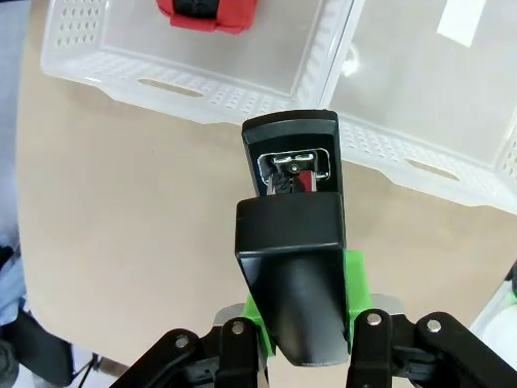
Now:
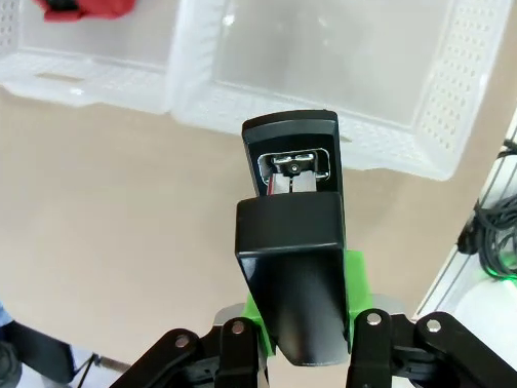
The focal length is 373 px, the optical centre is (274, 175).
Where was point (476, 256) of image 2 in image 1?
[510, 281]
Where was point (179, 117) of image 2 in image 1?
hidden
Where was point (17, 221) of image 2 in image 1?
[71, 232]
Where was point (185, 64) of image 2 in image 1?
[325, 95]
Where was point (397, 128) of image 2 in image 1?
[480, 167]
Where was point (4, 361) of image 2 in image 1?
[1, 360]
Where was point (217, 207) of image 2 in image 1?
hidden
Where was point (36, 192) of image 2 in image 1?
[100, 204]
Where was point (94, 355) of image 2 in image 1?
[95, 357]
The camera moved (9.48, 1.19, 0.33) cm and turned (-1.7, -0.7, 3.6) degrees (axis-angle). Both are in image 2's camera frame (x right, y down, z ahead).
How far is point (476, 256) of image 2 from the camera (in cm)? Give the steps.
Same point in image 1: (510, 281)
Lens distortion: too large to triangulate
Estimated depth ≈ 55.1 cm
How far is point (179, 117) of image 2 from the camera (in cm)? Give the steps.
Same point in image 1: hidden, so can't triangulate
Estimated depth ≈ 25.3 cm
